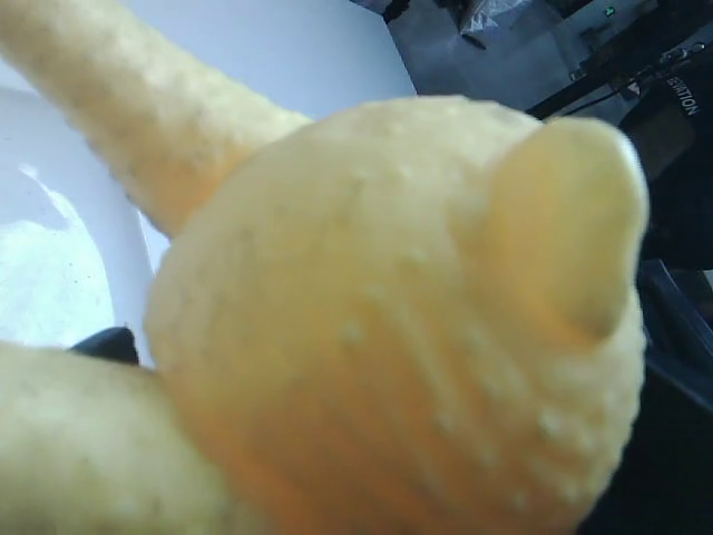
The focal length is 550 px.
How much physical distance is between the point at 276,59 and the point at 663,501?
544 mm

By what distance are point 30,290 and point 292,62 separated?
0.38m

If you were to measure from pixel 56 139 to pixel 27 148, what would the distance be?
18mm

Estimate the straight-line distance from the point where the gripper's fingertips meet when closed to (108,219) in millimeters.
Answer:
266

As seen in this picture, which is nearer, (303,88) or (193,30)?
(193,30)

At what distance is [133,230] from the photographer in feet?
1.13

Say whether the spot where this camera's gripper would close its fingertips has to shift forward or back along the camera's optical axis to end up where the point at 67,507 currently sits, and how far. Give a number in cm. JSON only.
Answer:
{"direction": "back", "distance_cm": 6.2}

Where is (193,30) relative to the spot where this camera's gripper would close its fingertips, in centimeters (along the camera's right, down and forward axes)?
(-14.0, -21.5, 35.6)

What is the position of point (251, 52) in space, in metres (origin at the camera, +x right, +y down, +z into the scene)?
(-0.099, -0.182, 0.527)

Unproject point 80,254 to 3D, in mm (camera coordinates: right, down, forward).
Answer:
(-154, 7, 312)

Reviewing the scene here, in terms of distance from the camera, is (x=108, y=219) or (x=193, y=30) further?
(x=193, y=30)

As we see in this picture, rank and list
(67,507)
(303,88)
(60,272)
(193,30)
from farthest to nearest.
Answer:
1. (303,88)
2. (193,30)
3. (60,272)
4. (67,507)

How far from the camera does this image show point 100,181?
341 mm

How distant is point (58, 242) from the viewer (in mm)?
307

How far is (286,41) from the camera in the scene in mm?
586

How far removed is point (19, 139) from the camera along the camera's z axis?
1.030 feet

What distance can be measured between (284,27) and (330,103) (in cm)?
9.4

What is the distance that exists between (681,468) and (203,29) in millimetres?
502

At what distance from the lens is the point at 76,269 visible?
307mm

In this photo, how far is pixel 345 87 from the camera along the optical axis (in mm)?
643

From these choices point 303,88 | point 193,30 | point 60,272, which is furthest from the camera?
point 303,88

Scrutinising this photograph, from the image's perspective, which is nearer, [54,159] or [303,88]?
[54,159]

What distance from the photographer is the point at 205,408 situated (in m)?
0.07

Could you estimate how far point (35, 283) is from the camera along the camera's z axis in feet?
0.95

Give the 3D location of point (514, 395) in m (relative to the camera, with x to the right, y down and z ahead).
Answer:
(0.019, 0.019, 0.067)

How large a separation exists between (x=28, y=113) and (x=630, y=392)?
1.148ft
